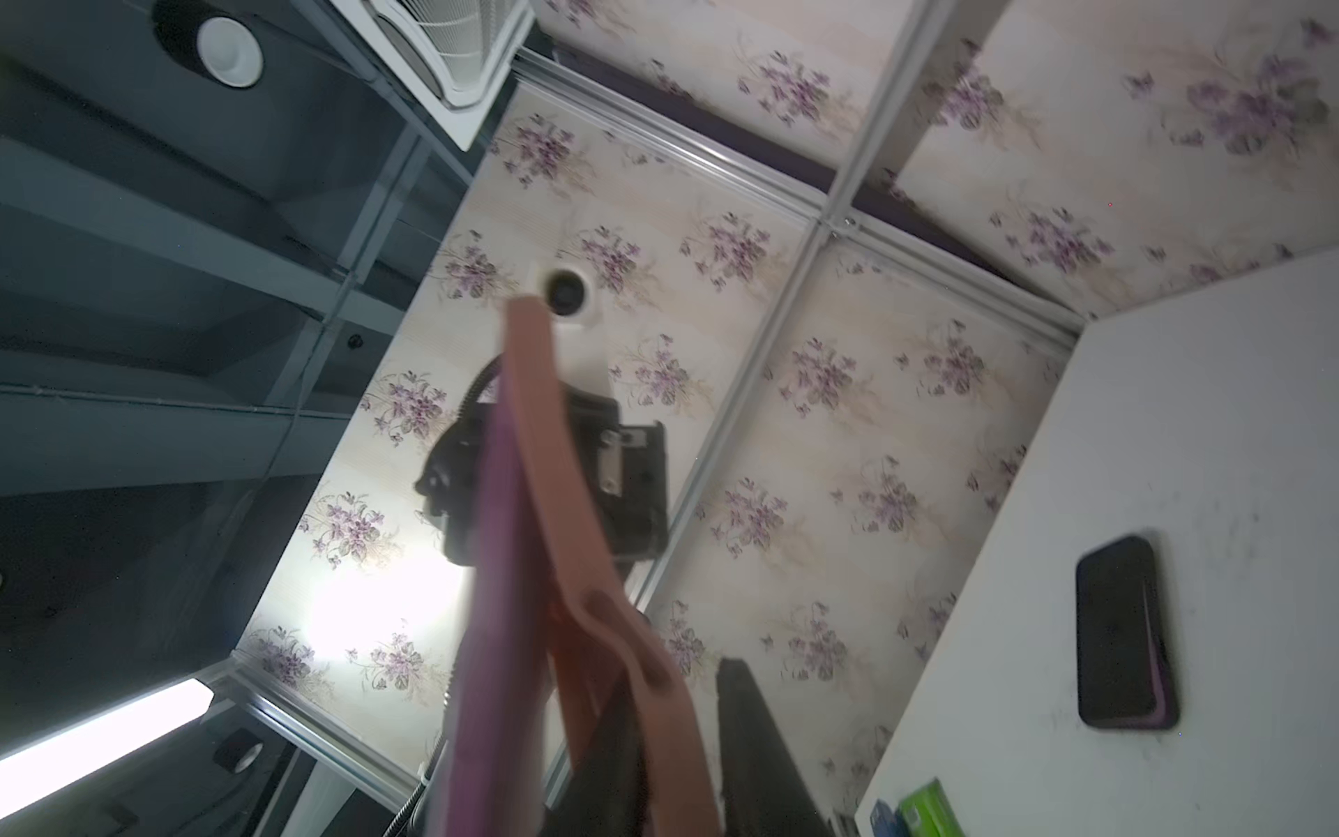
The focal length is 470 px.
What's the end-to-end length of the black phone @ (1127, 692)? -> around 5.8 in
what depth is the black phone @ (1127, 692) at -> around 14.3 in
